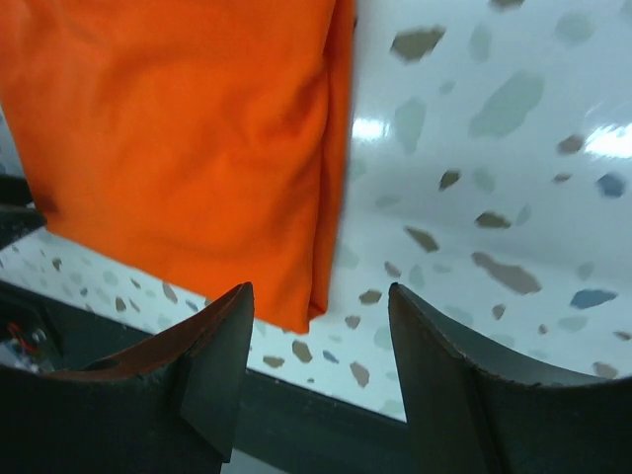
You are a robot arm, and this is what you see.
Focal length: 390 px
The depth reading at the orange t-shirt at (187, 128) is 7.3 inches.
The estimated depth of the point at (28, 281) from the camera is 15.3 inches.
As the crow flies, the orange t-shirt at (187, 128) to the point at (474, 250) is 5.7 inches.
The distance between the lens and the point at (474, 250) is 6.7 inches.
